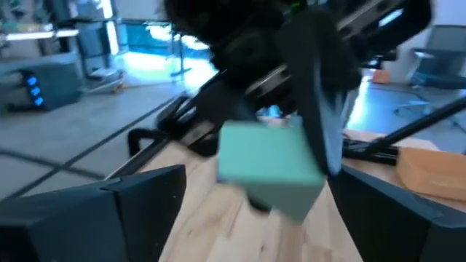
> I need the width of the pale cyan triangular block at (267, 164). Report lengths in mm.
Something like 36 mm.
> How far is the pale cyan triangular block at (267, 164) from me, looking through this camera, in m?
The camera is 0.102 m from the pale cyan triangular block at (267, 164).
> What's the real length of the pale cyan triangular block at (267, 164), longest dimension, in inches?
Somewhere around 2.0 in.
